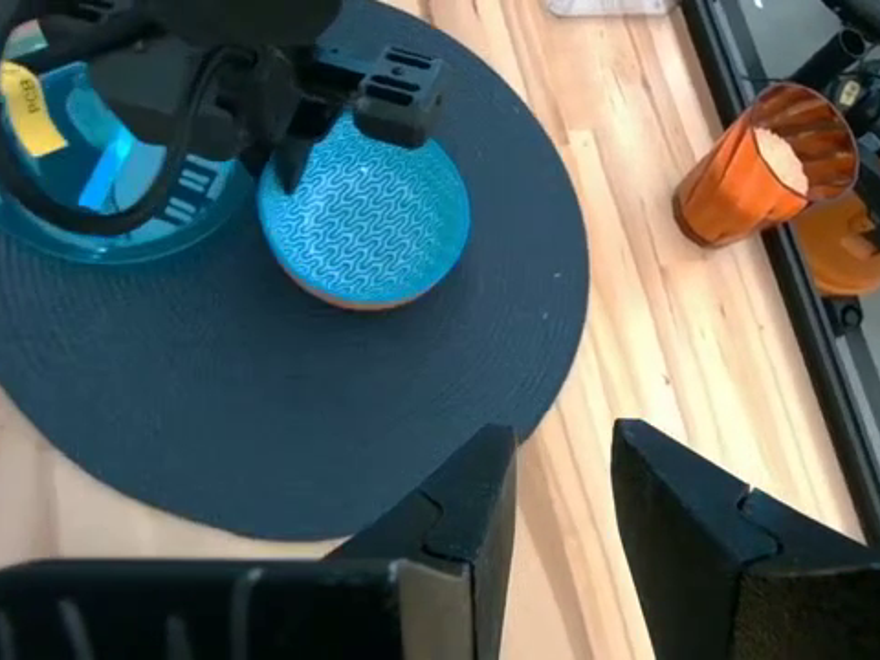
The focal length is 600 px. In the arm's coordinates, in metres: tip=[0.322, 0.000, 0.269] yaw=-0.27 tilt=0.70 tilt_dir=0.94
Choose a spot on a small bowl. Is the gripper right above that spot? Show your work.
Small bowl: pixel (365, 230)
Where the gripper would land: (401, 489)
Offset right in the image: about -0.035 m
Offset up in the image: about 0.143 m
Image right, in the arm's axes = (cos(yaw), sin(yaw)) = (cos(-0.27), sin(-0.27)) = (0.964, -0.267)
Image up, in the arm's axes = (-sin(yaw), cos(yaw)) = (0.267, 0.964)
Move = offset right * image right + offset up * image up = -0.035 * (0.964, -0.267) + 0.143 * (0.267, 0.964) = (0.004, 0.147) m
New position = tip + move = (0.322, 0.000) + (0.004, 0.147) = (0.326, 0.147) m
Distance to move = sqrt(0.004^2 + 0.147^2) = 0.147 m
Lined up (within 0.02 m)? 0.147 >= 0.02, so no
